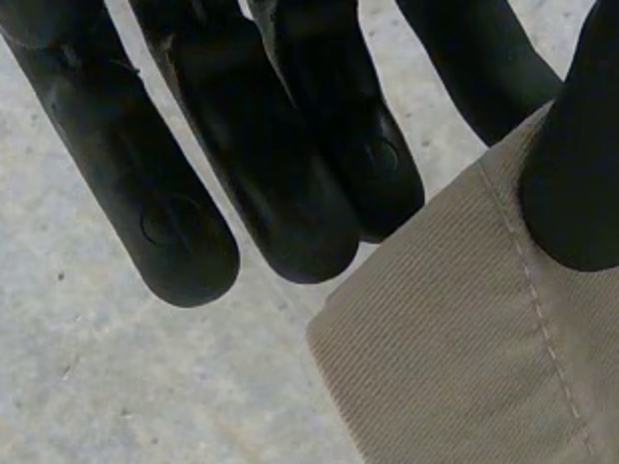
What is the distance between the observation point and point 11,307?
1.900 ft

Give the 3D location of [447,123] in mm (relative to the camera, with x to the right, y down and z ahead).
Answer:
(120, -94, 681)

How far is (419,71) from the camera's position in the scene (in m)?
0.683

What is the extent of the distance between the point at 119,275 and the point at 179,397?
0.101 meters

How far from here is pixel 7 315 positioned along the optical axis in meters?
0.578

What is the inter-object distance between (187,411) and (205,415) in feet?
0.045

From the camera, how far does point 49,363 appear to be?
1.896 feet

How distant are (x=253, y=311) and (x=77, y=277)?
0.427ft

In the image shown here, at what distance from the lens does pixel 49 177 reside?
60.1 centimetres

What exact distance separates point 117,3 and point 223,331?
26.5 centimetres

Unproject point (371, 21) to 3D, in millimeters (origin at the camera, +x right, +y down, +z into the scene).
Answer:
(54, -179, 682)

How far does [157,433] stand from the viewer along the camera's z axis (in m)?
0.585

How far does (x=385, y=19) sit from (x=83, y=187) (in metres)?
0.287

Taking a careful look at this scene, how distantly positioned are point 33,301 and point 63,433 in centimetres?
9.7

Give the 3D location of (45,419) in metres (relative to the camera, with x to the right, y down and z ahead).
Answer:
(-0.186, 0.133, 0.571)

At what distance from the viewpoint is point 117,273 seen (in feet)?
1.966

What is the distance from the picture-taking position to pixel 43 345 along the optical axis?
22.80 inches

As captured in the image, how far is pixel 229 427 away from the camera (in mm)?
596
